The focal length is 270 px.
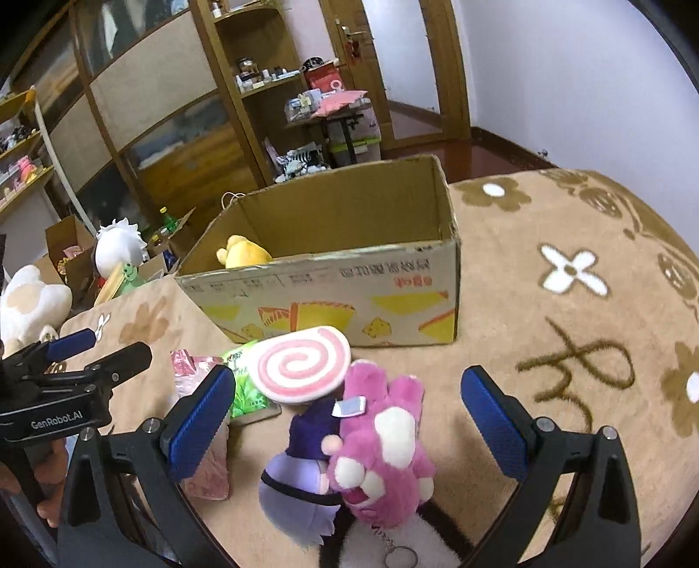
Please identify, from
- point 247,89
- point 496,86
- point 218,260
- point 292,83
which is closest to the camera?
point 218,260

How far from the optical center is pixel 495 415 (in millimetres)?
75

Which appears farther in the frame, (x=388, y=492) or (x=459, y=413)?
(x=459, y=413)

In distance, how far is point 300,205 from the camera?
29.8 cm

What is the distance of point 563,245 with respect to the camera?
0.802 feet

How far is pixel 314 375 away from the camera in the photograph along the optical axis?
186mm

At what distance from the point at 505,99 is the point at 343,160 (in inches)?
46.45

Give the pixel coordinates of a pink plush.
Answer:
(385,446)

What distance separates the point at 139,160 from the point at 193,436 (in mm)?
1588

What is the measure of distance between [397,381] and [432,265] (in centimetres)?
9.0

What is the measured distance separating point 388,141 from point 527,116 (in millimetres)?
1009

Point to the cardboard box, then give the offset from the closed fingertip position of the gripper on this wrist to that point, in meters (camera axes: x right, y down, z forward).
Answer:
[350, 289], offset (0.000, -0.037, 0.054)

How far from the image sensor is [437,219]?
28.1cm

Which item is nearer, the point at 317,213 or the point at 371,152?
the point at 317,213

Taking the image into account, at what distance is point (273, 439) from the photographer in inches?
7.92

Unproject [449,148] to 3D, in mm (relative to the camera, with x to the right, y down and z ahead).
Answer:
(734, -1030, 1675)

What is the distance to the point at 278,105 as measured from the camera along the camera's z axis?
1119mm

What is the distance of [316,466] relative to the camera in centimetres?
13.6

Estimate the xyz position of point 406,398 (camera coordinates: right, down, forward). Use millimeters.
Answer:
(41, 77, 177)
